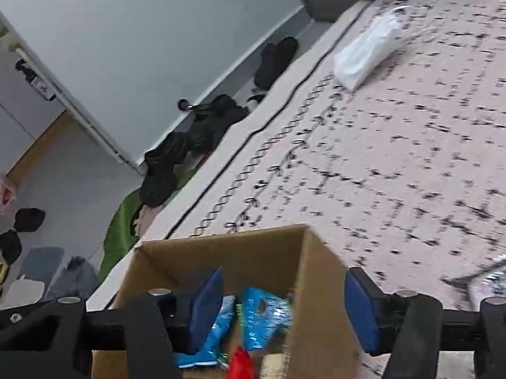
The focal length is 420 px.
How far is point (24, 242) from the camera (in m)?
1.630
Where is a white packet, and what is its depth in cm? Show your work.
Position in the image: (361, 54)
Endpoints: (355, 37), (380, 62)
Size in pixels = sqrt((380 - 355)**2 + (62 - 37)**2) = 35 px
Real size ~ 3.9 cm
Depth = focal length * real size / size in pixels = 420 * 3.9 / 35 = 46.8 cm
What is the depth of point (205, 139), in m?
1.339
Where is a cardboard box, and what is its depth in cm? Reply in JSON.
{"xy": [281, 260], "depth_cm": 26.8}
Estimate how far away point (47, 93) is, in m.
1.413
